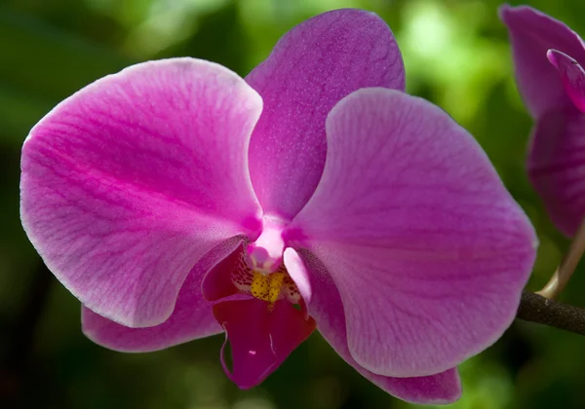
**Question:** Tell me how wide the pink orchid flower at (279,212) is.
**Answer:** Looks like 0.094 m.

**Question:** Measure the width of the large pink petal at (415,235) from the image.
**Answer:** Roughly 0.050 m.

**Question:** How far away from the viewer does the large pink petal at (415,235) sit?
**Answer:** Around 0.208 m.

